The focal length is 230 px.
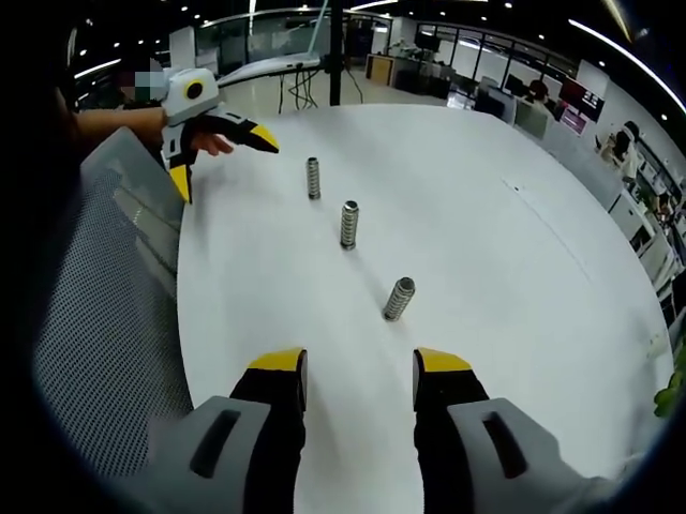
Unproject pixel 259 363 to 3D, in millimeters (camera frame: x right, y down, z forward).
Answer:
(-40, 48, 86)

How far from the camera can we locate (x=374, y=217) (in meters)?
0.274

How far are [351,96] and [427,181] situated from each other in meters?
3.345

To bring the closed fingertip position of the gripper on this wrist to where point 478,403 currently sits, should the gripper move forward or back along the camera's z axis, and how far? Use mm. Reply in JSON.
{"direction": "back", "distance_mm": 71}

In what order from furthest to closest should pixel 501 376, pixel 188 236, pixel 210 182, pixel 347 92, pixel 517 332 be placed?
pixel 347 92 > pixel 210 182 > pixel 188 236 > pixel 517 332 > pixel 501 376

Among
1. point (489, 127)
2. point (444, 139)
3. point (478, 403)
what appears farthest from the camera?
point (489, 127)

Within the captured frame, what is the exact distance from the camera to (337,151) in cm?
37.7

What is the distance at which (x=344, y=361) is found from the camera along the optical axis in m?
0.170

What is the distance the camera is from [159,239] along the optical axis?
0.226 meters

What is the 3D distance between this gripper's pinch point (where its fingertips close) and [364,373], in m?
0.052

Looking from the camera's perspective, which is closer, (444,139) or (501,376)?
(501,376)

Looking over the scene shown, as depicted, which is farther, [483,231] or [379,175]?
[379,175]

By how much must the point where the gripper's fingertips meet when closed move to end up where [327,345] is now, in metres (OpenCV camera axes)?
(-0.024, 0.014, 0.053)

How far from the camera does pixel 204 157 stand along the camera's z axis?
374 millimetres

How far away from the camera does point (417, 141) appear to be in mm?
432

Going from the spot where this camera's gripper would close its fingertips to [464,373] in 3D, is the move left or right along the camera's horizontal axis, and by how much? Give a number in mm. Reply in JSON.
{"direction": "right", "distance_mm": 41}

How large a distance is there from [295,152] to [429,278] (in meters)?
0.315

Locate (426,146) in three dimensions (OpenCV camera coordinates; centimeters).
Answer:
(15.6, -22.6, 42.2)

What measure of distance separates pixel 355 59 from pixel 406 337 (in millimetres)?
5690

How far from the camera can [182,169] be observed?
0.176m

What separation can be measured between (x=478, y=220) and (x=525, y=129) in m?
2.020

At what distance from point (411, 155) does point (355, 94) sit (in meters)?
3.434

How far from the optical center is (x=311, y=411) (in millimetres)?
142

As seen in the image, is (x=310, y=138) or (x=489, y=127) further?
(x=489, y=127)

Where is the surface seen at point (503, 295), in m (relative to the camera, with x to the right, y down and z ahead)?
(0.171, 0.047, 0.213)

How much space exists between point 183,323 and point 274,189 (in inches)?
8.50

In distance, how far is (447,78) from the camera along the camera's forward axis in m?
3.186
